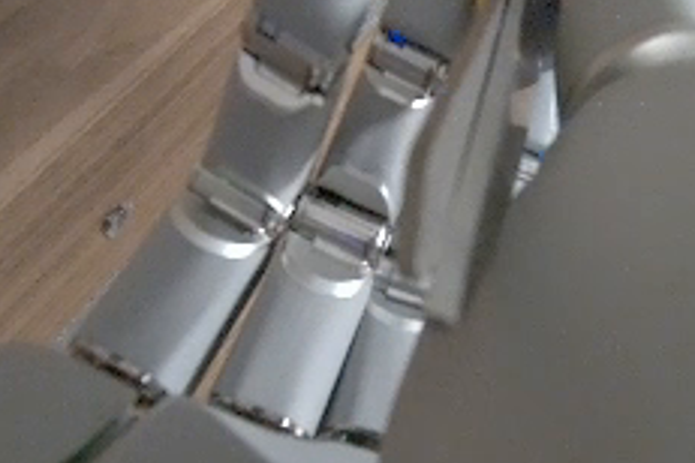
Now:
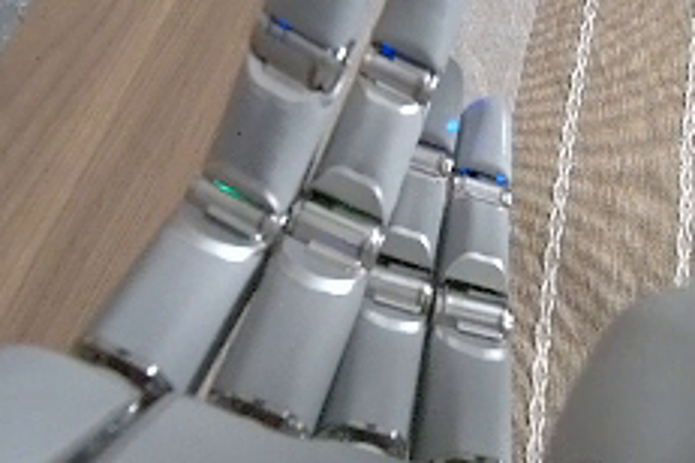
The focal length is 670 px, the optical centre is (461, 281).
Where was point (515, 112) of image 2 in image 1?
hidden
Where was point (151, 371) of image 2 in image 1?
on the gripper
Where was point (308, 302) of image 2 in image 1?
moved
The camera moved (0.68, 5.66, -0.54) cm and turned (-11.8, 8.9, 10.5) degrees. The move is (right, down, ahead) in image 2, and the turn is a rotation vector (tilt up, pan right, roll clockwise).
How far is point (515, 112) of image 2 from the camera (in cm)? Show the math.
Match in image 1: hidden, so can't triangulate
Estimated depth ~ 62.4 cm
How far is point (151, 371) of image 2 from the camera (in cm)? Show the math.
Match in image 1: it moves with the camera, so can't triangulate
Estimated depth ~ 8.8 cm
